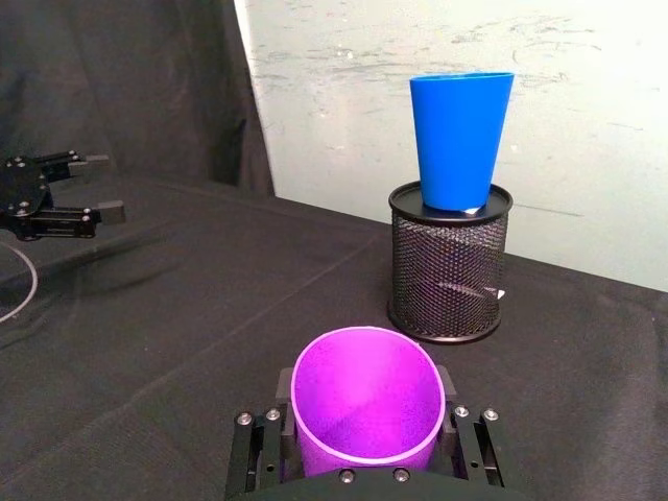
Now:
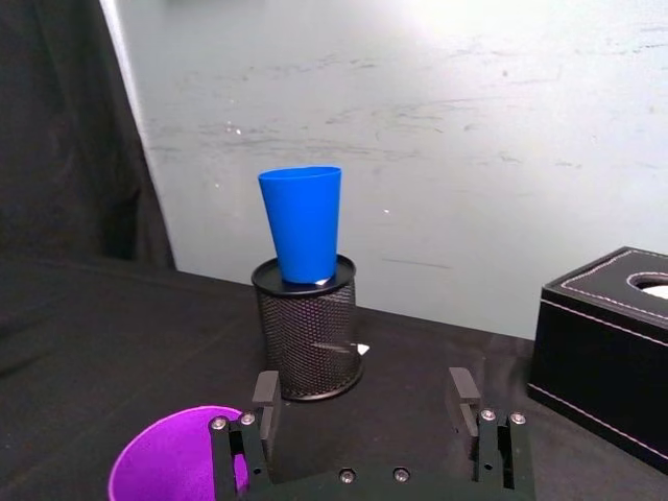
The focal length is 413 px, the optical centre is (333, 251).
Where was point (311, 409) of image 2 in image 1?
[445, 352]
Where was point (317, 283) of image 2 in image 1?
[466, 211]
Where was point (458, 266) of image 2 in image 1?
[596, 215]
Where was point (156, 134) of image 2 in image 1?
[263, 60]
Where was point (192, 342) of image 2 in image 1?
[308, 270]
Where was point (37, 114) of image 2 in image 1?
[155, 38]
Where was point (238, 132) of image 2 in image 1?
[349, 55]
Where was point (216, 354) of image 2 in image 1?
[334, 284]
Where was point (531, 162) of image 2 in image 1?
out of view
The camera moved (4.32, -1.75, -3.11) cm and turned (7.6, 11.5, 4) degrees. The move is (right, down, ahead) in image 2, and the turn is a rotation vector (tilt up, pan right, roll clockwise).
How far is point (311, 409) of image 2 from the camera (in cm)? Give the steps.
In image 1: (445, 352)
Lens distortion: small
Corrected for the turn = (445, 352) rotated by (-7.6, -11.5, -4) degrees = (371, 402)
Disparity in x = 371 - 311 = 60 px
Pixels from centre = 371 - 333 = 38 px
Depth = (focal length * move right - pixels from centre * move ahead) / disparity = (413 * 4.32 - 38 * (-3.11)) / 60 = (1784.16 - (-118.18)) / 60 = 1902.34 / 60 = 31.7 cm
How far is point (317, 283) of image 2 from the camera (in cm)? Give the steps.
In image 1: (466, 211)
Lens distortion: small
Corrected for the turn = (466, 211) rotated by (-7.6, -11.5, -4) degrees = (377, 261)
Disparity in x = 377 - 317 = 60 px
Pixels from centre = 377 - 333 = 44 px
Depth = (focal length * move right - pixels from centre * move ahead) / disparity = (413 * 4.32 - 44 * (-3.11)) / 60 = (1784.16 - (-136.84)) / 60 = 1921 / 60 = 32.0 cm
